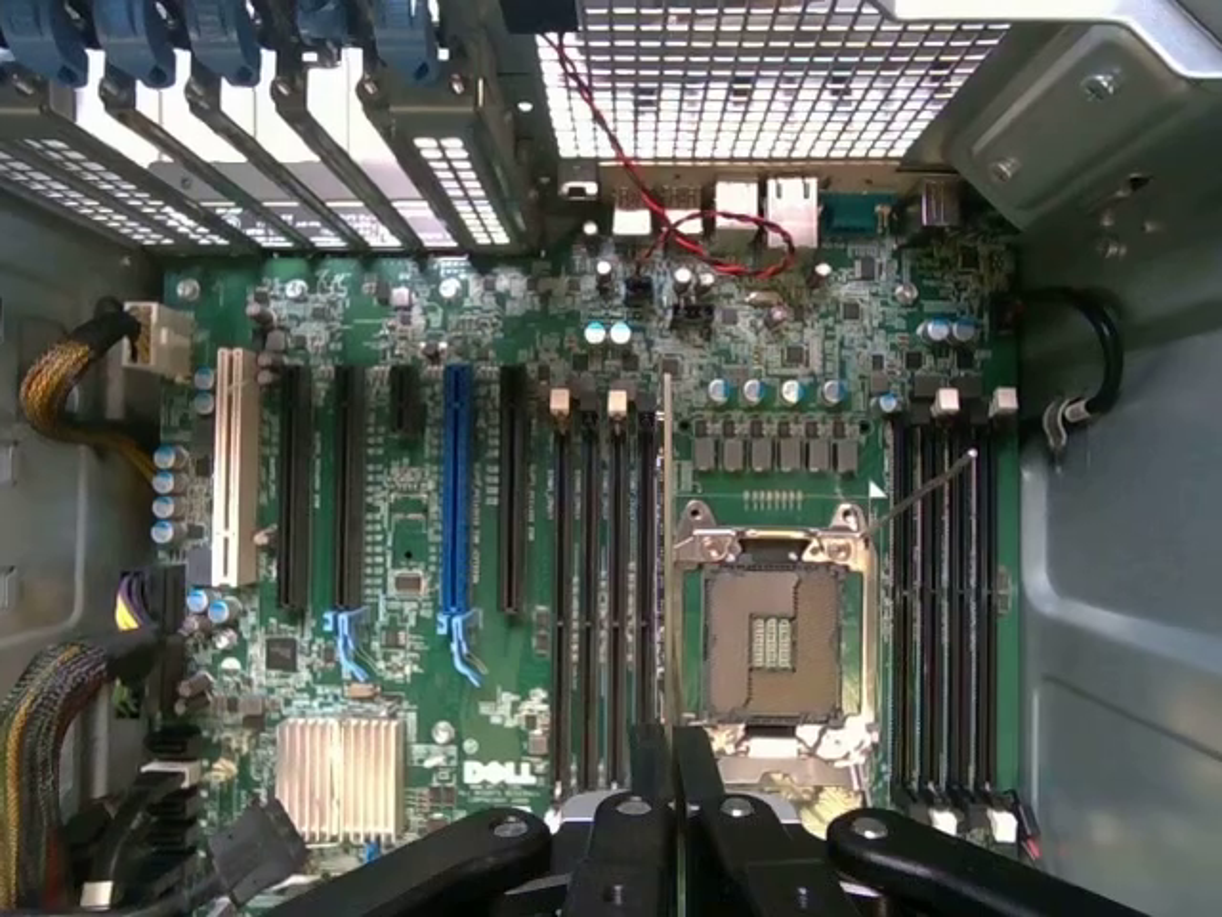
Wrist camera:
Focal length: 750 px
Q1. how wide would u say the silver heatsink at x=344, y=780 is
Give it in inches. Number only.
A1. 1.8

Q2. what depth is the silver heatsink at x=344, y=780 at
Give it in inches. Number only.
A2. 10.8

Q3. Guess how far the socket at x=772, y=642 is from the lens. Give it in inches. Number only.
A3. 10.9

